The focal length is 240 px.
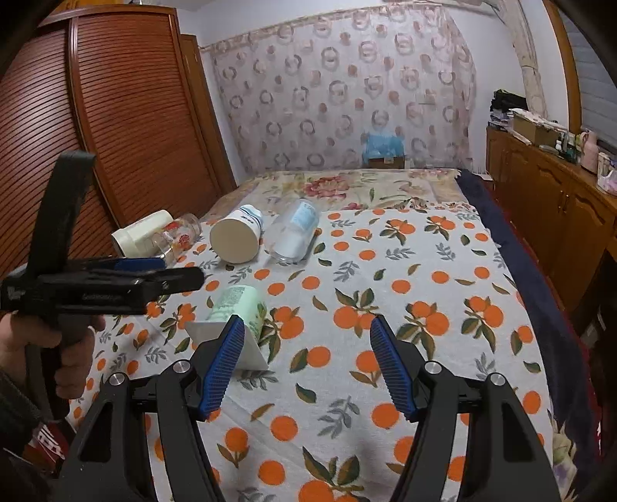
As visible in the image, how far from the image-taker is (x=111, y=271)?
0.124m

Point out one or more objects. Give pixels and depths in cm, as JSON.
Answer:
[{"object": "slatted wardrobe", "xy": [127, 128], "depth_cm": 71.4}]

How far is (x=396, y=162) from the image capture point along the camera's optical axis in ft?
5.521

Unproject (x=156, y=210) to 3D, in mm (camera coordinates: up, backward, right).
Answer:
(241, -962, -725)

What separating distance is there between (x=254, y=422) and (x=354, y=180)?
1.271m

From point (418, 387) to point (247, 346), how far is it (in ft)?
0.475

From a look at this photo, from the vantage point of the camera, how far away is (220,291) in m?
0.293

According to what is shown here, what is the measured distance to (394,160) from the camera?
1.688 meters

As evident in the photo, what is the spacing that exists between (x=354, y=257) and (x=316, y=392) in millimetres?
174

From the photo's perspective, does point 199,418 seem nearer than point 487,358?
Yes

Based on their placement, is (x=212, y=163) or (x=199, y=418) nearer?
(x=199, y=418)

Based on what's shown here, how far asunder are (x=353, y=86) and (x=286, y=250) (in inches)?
78.00

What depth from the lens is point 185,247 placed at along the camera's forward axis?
40.0cm

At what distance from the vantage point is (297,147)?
6.757 feet

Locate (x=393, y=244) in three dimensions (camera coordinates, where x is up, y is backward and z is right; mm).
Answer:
(21, -300, 114)

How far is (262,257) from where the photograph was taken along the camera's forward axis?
13.19 inches

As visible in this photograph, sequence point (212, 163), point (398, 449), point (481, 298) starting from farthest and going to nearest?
1. point (212, 163)
2. point (481, 298)
3. point (398, 449)

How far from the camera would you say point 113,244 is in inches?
15.13
